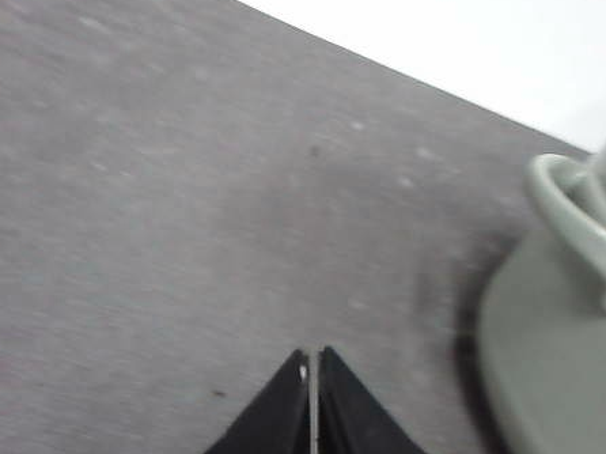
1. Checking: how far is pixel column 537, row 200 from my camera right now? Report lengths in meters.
0.237
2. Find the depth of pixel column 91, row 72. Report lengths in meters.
0.449
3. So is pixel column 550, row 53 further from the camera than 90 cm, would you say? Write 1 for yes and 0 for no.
0
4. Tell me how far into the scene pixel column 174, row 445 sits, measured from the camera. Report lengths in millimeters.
239
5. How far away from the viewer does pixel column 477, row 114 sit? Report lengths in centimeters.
71.3
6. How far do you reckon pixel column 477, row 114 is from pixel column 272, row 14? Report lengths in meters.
0.265
